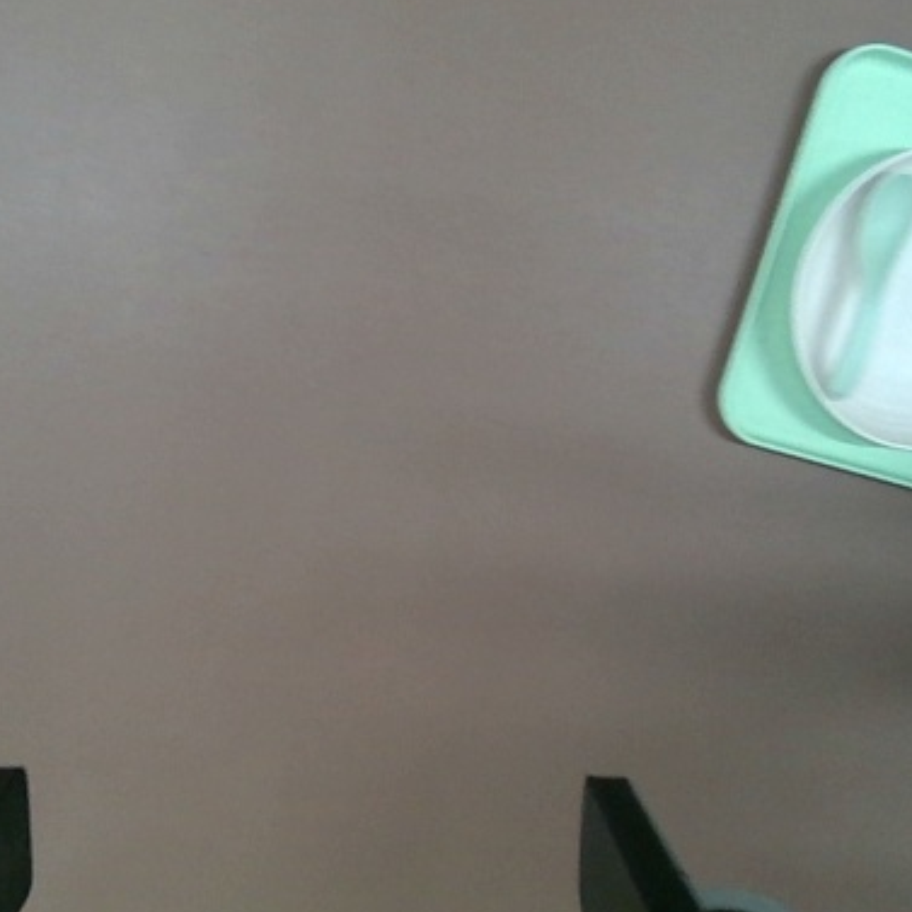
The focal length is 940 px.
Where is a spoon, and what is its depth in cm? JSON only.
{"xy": [886, 216], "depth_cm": 60.7}
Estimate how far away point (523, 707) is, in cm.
64.8
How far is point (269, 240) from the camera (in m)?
0.597
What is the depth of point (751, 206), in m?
0.612
